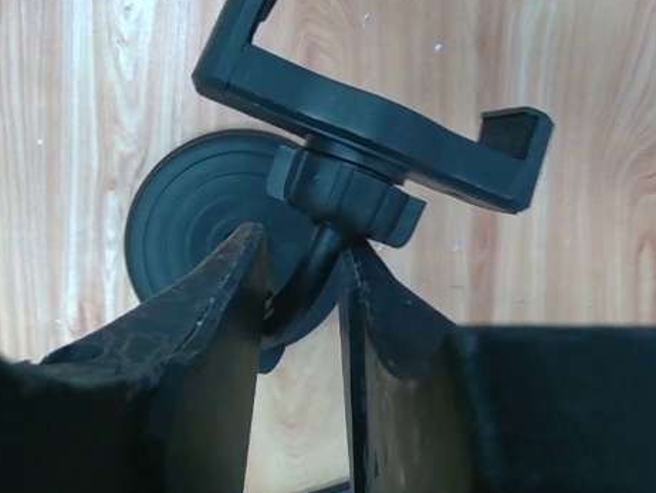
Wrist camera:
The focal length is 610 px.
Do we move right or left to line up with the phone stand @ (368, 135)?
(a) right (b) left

a

